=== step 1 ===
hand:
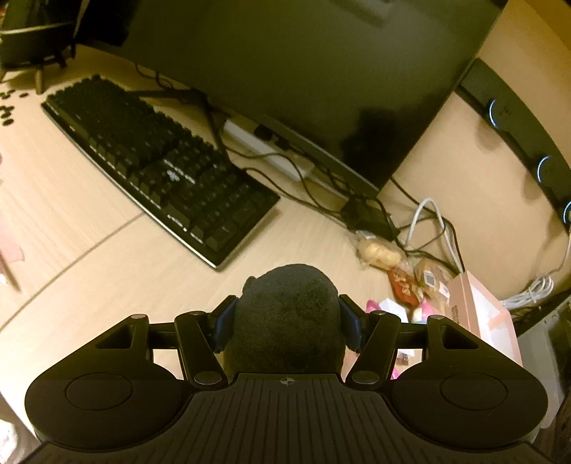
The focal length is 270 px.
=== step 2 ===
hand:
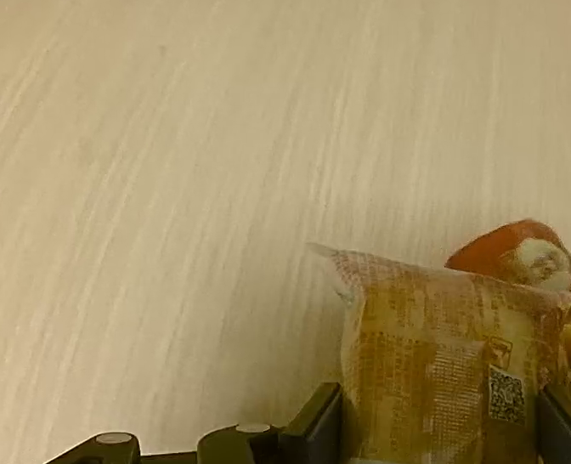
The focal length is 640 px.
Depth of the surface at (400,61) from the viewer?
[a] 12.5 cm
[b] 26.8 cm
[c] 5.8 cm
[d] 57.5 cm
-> [b] 26.8 cm
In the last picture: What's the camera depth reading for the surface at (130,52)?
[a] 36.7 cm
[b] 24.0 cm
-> [b] 24.0 cm
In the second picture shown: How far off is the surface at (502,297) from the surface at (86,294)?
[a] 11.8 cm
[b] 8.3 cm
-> [a] 11.8 cm
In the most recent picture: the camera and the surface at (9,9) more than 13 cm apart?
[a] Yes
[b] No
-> [a] Yes
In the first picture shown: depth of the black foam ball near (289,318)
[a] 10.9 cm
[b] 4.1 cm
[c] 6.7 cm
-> [a] 10.9 cm
